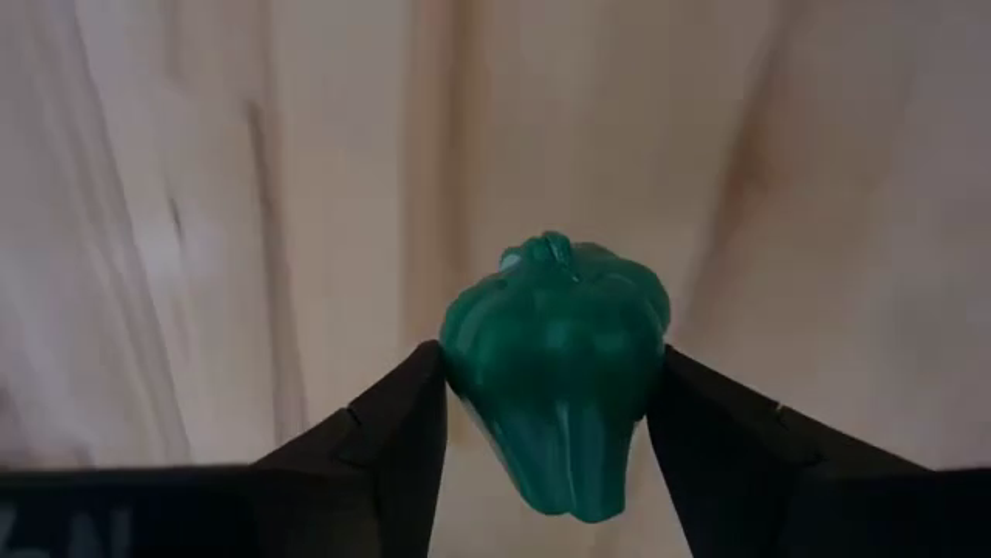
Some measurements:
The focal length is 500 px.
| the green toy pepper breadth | 4 centimeters |
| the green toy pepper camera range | 9 centimeters |
